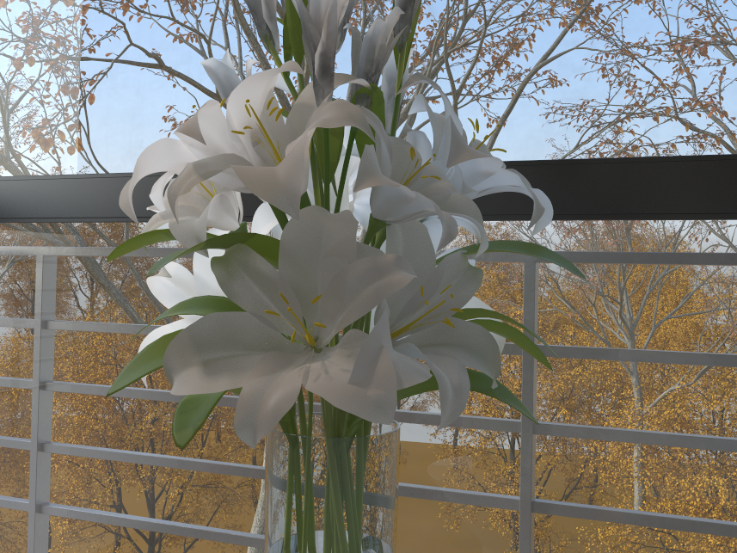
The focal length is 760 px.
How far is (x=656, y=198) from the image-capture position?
1112 millimetres

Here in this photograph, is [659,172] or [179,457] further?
[179,457]

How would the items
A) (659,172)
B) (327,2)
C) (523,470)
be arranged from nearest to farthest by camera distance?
(327,2) → (659,172) → (523,470)

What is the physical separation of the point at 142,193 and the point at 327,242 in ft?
2.85

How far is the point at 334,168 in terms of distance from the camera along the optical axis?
749mm

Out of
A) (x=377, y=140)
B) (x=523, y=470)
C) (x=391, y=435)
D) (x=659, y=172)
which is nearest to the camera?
(x=377, y=140)

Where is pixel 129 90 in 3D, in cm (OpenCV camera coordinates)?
(-120, -93, 384)

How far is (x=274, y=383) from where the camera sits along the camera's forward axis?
2.06ft

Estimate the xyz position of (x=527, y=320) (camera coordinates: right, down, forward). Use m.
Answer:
(1.02, 0.28, 4.86)

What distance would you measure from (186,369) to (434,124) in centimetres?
37

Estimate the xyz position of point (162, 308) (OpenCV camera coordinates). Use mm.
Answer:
(-3711, 570, 13827)

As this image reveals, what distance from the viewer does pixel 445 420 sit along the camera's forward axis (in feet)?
2.14

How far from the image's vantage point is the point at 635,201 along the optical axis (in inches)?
44.2

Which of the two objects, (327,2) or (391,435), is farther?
(391,435)

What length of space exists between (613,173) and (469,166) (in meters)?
0.48

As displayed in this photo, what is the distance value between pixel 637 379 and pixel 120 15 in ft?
99.3

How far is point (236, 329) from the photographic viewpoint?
25.6 inches

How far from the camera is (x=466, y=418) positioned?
4881 mm

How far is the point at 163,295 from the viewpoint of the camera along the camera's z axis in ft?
2.78

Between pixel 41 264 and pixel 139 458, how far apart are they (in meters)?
1.75

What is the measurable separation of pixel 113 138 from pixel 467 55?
5.93ft

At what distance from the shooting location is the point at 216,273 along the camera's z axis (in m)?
0.66

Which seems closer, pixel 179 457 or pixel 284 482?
pixel 284 482
